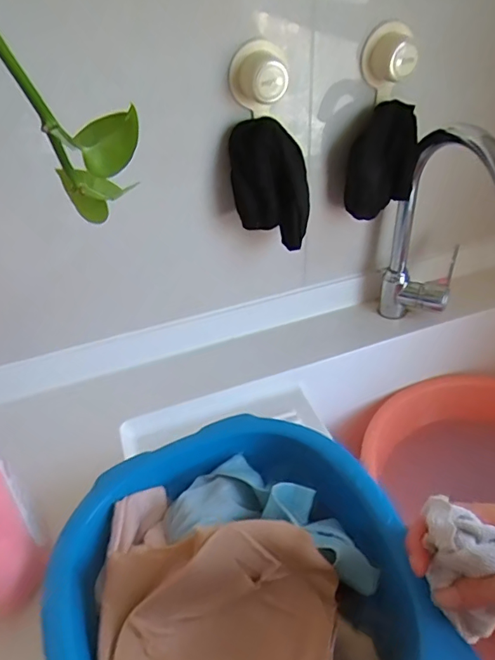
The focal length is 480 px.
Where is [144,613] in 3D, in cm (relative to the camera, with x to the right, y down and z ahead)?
(-7.4, 20.2, 34.0)

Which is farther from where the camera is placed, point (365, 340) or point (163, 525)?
point (365, 340)

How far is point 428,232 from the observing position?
0.80m

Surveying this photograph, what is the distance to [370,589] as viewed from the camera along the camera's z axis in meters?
0.35

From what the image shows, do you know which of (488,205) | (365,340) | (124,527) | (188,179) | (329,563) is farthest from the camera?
(365,340)

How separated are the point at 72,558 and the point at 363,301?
580 millimetres

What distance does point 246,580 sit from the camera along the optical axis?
1.111ft

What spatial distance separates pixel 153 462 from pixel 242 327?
12.27 inches

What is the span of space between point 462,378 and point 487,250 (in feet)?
0.77

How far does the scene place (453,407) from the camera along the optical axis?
0.78m

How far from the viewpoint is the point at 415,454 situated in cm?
78.2

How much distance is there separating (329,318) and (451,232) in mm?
252

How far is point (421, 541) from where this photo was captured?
1.026 ft

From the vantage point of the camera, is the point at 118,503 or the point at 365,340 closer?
the point at 118,503

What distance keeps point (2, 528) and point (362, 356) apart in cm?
49.9

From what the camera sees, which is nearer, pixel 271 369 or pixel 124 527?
pixel 124 527

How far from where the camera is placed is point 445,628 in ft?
1.01

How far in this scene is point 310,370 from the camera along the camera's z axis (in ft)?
2.20

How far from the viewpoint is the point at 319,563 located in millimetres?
342

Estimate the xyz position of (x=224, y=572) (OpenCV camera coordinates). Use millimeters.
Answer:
(-16, 171, 335)

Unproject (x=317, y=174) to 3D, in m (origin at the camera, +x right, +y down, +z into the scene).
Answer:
(0.089, -0.197, 0.602)

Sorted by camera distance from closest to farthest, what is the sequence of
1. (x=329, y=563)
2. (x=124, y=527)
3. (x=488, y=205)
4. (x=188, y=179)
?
(x=329, y=563), (x=124, y=527), (x=188, y=179), (x=488, y=205)

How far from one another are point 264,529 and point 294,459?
11.0 centimetres
